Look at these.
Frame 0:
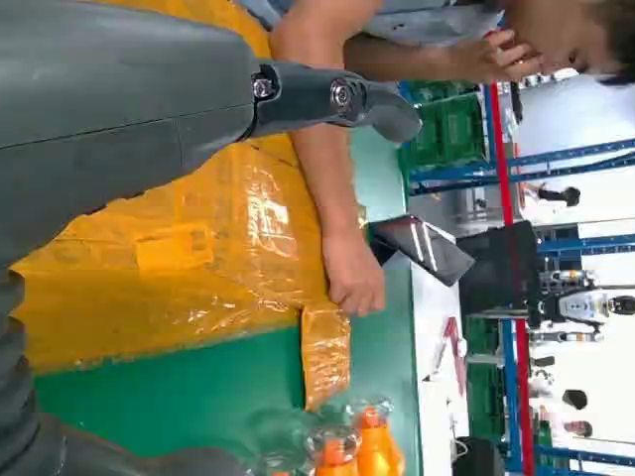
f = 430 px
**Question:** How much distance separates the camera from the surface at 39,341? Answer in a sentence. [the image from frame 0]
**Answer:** The z-distance from the camera to the surface at 39,341 is 23.1cm.

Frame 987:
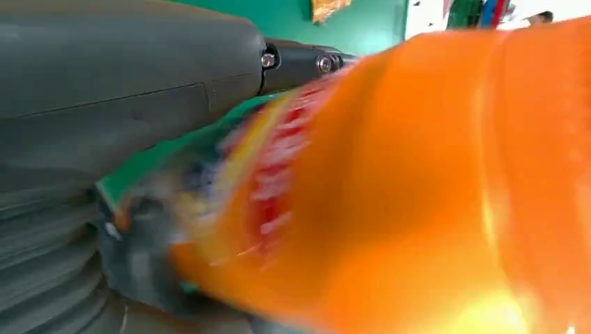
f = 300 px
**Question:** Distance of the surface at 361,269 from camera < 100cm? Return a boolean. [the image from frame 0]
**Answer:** True

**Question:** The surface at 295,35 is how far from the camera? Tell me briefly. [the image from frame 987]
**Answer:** The camera depth at the surface at 295,35 is 41.0cm.

